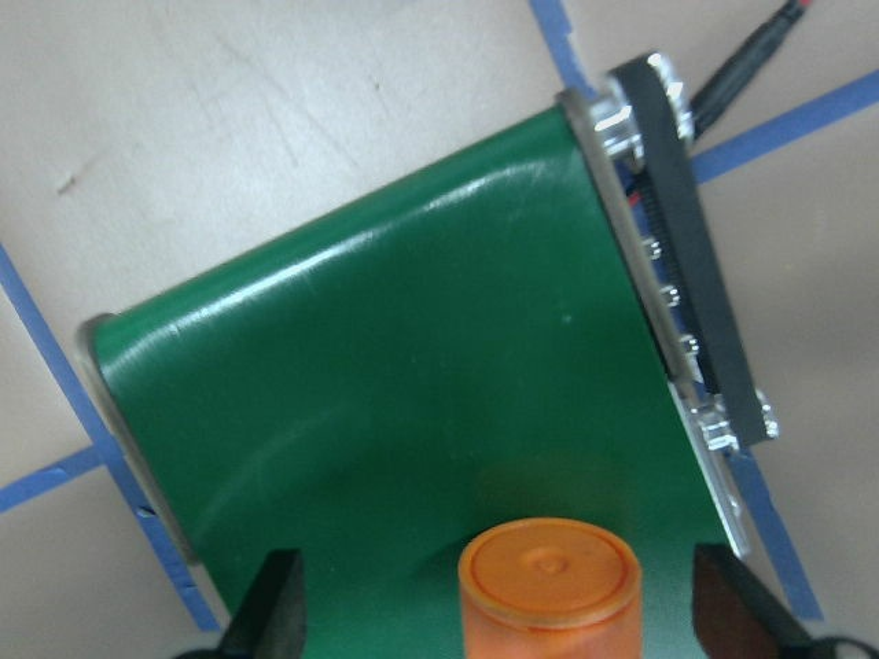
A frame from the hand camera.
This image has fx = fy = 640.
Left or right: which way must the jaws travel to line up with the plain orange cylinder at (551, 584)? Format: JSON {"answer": "right"}
